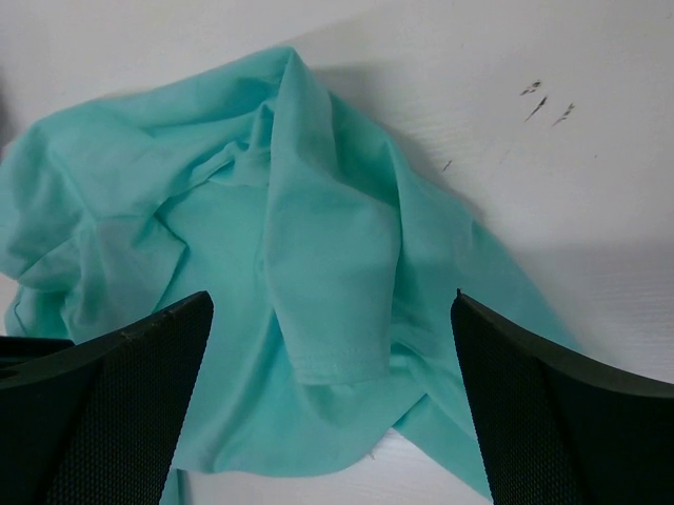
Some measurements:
1. please estimate depth for the spot at <494, 240>
Tell me briefly.
That's 23.1 cm.
2. what is distance between the sleeve at <328, 305> and the spot at <552, 169>
Tell me briefly.
Somewhere around 13.9 cm.
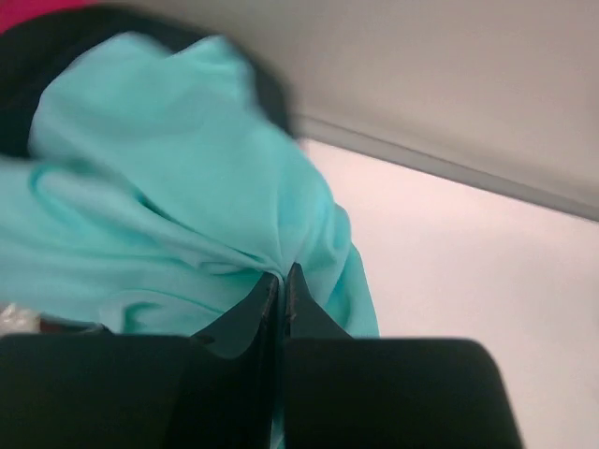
3. please estimate depth for the spot at <511, 32>
Tell me briefly.
That's 33.5 cm.
4. what is distance between the spot at <511, 32> and the spot at <476, 178>
Tell me briefly.
Somewhere around 30.4 cm.
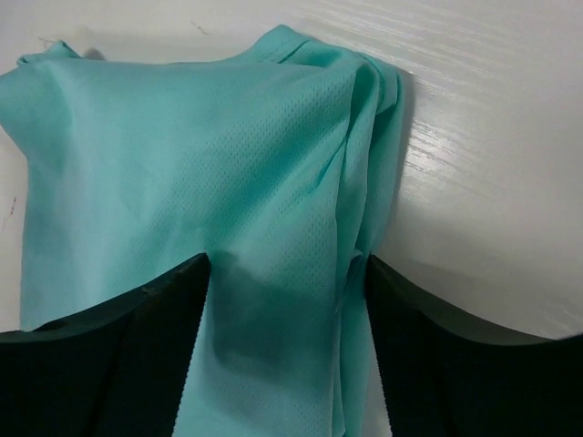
5. please estimate depth for the teal cloth at <183, 154>
Tell me briefly.
That's 13.3 cm.
6. what is distance between the spot at <240, 212> and the teal cloth at <183, 154>
Tell me briefly.
Somewhere around 3.0 cm.
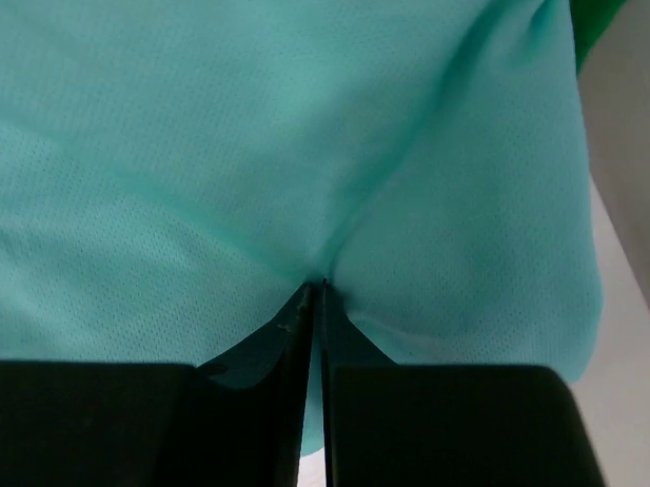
7. please estimate depth for the teal t-shirt at <196, 151>
Tell me briefly.
That's 14.2 cm.
8. what is distance between the teal t-shirt at <196, 151> and the spot at <19, 275>
Tell me briefly.
Somewhere around 7.9 cm.
